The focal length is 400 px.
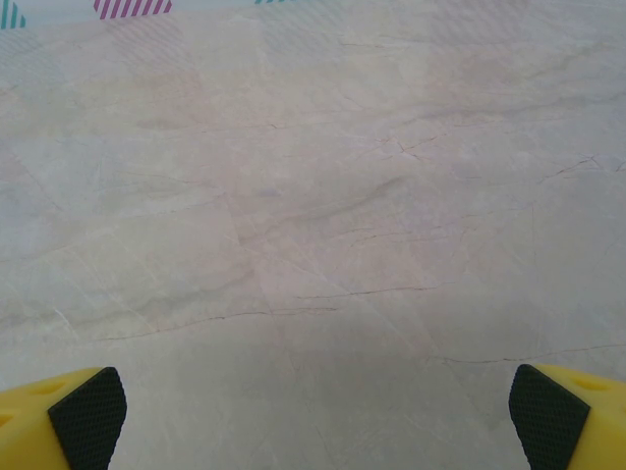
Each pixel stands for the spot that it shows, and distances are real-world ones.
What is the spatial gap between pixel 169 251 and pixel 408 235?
0.410 ft

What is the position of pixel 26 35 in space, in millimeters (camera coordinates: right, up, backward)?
(-305, 213, -421)

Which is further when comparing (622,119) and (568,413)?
(622,119)

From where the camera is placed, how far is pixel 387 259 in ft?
0.63

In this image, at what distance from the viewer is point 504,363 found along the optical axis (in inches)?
6.12

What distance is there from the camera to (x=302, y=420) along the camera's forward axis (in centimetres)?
15.2

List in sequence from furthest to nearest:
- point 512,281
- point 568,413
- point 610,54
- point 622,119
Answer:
point 610,54, point 622,119, point 512,281, point 568,413

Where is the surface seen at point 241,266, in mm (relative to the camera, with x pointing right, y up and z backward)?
(-36, -16, -200)

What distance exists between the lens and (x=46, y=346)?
186 mm

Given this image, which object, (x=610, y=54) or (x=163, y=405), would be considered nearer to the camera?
(x=163, y=405)

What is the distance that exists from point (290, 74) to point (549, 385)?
278 mm

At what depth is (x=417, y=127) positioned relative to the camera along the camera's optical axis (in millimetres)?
247

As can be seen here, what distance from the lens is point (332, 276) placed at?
0.621ft

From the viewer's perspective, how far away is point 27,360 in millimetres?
183

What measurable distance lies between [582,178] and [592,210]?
22mm

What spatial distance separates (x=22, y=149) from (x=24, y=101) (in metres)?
0.07

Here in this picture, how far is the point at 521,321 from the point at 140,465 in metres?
0.16

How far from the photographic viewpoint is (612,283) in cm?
17.0

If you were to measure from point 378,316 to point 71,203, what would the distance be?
0.20m

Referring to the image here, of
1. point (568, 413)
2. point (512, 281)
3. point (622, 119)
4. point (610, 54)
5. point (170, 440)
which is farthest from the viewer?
point (610, 54)

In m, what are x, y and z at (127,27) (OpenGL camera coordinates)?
(-0.187, 0.210, -0.400)

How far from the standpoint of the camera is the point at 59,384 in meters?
0.08

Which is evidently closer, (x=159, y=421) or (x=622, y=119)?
(x=159, y=421)
